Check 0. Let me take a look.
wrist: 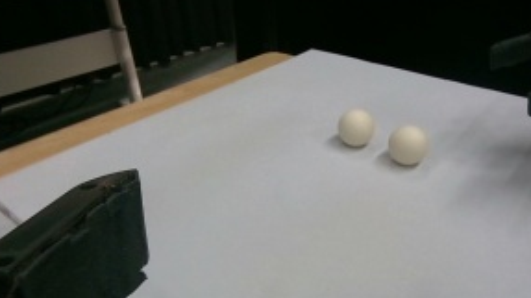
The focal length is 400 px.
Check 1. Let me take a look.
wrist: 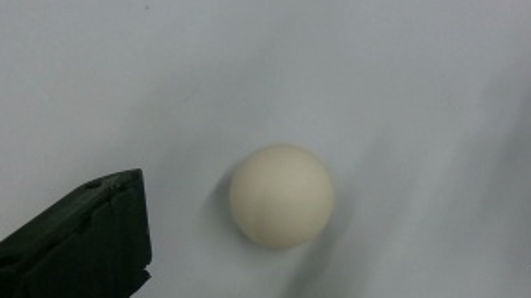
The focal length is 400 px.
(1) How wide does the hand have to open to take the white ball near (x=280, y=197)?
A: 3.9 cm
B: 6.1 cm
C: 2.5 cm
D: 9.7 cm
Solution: A
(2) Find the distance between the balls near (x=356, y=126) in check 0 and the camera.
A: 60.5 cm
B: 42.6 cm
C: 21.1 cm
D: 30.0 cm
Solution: B
